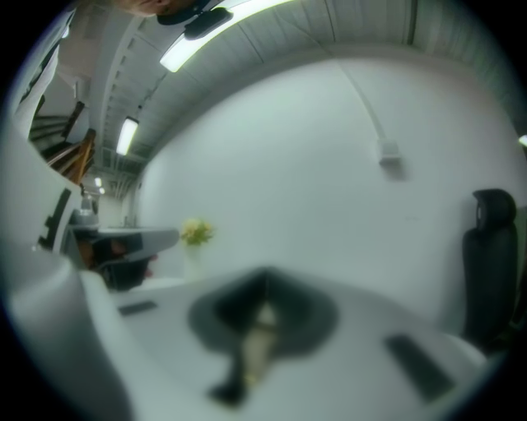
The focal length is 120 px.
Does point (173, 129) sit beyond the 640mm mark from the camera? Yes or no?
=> yes
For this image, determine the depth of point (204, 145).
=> approx. 898mm
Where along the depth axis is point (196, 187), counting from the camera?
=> approx. 859mm
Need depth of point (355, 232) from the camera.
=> approx. 391mm
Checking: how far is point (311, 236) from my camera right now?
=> approx. 465mm
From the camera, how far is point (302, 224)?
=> approx. 486mm
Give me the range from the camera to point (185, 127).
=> approx. 1228mm
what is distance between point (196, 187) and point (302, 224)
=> approx. 802mm
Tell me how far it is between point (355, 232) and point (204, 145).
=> approx. 1146mm
